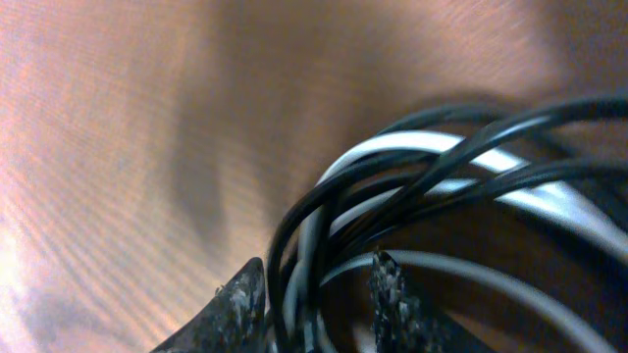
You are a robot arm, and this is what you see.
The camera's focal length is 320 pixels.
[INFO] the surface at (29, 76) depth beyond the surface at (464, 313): 11.9 cm
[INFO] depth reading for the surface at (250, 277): 8.4 cm
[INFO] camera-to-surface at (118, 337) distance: 15.1 cm
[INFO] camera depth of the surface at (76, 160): 17.6 cm
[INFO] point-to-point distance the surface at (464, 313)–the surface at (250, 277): 6.0 cm
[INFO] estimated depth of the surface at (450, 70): 9.3 cm
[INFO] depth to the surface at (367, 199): 9.6 cm
